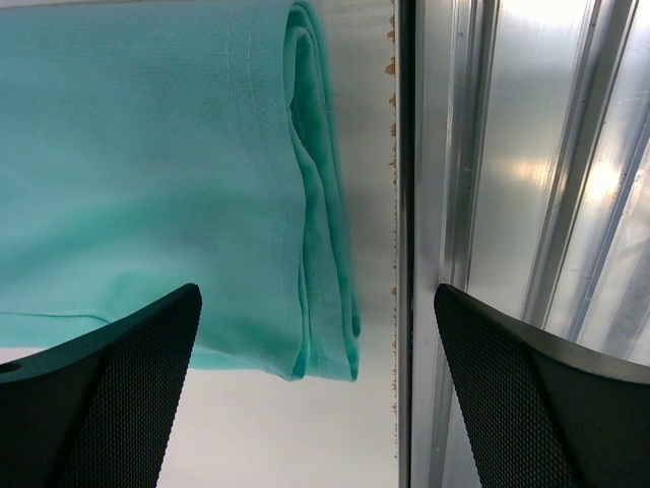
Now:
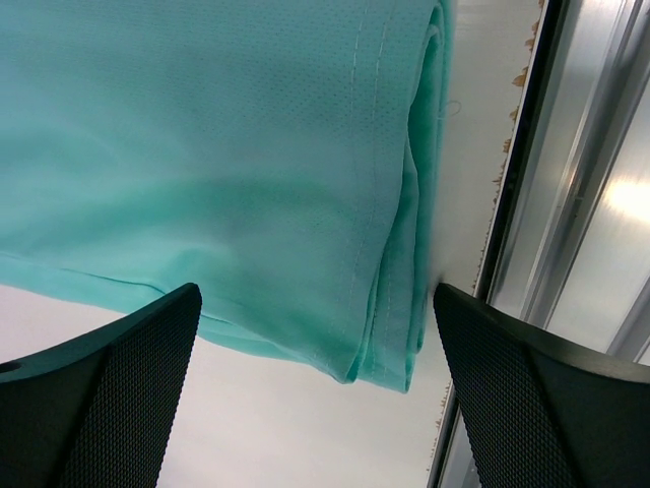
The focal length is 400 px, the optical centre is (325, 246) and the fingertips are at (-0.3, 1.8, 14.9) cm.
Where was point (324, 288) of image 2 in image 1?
[257, 289]
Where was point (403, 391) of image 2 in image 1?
[351, 380]
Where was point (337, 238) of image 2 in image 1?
[260, 238]
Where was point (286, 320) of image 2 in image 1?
[228, 328]
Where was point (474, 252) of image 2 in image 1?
[389, 234]
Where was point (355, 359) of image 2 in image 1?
[299, 355]
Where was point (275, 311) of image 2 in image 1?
[215, 320]
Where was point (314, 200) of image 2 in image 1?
[230, 204]
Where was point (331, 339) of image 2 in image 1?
[273, 338]
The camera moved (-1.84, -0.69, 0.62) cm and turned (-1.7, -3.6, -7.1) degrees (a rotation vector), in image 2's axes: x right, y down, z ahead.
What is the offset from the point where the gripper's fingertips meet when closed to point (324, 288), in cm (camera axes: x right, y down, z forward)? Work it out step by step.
In image 1: (257, 289)
Lens distortion: small
With the camera's turn undone = (257, 289) rotated by (1.7, 3.6, 7.1) degrees = (279, 270)
Shift in x = 279 - 324 = -45 px
Pixels from centre = 279 - 325 = -46 px
Depth = (focal length * move right - pixels from centre * move ahead) / shift = (400 * (-1.84) - (-46) * 0.62) / (-45) = (-736 - (-28.52)) / (-45) = -707.48 / (-45) = 15.7 cm
Right of the camera = (x - centre x) * depth / focal length = (324 - 325) * 15.7 / 400 = 0.0 cm
Down from the camera = (y - centre y) * depth / focal length = (288 - 246) * 15.7 / 400 = 1.6 cm
From the fingertips = (right, down, depth) - fingertips = (0.0, 1.6, 15.7) - (-0.3, 1.8, 14.9) = (0.3, -0.2, 0.8) cm
Between the fingers? maybe
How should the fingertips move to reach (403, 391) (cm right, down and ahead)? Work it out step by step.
In image 1: (351, 380)
Lens distortion: small
With the camera's turn undone = (351, 380) rotated by (1.7, 3.6, 7.1) degrees = (360, 371)
Shift in x = 360 - 403 = -43 px
Pixels from centre = 360 - 325 = 35 px
Depth = (focal length * move right - pixels from centre * move ahead) / shift = (400 * (-1.84) - 35 * 0.62) / (-43) = (-736 - 21.7) / (-43) = -757.7 / (-43) = 17.6 cm
Right of the camera = (x - centre x) * depth / focal length = (403 - 325) * 17.6 / 400 = 3.4 cm
Down from the camera = (y - centre y) * depth / focal length = (391 - 246) * 17.6 / 400 = 6.4 cm
From the fingertips = (right, down, depth) - fingertips = (3.4, 6.4, 17.6) - (-0.3, 1.8, 14.9) = (3.7, 4.6, 2.7) cm
Between the fingers? no
